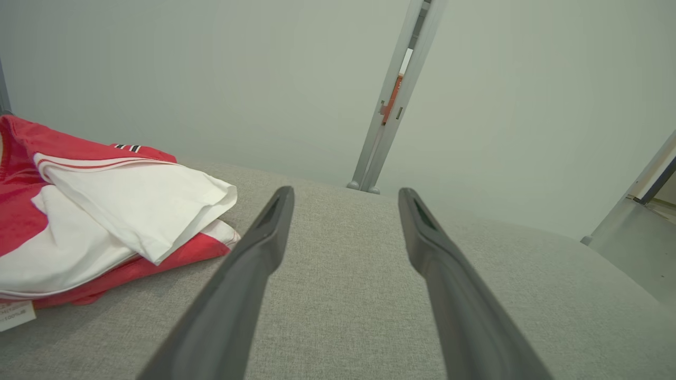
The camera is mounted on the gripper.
In camera coordinates, the spot at pixel (116, 44) has a depth of 0.599 m.
In terms of distance to the camera, between the spot at pixel (267, 67) and the spot at pixel (211, 217) the larger belongs to the spot at pixel (267, 67).
From the viewpoint of this photo, the spot at pixel (605, 304) is 0.382 m away.
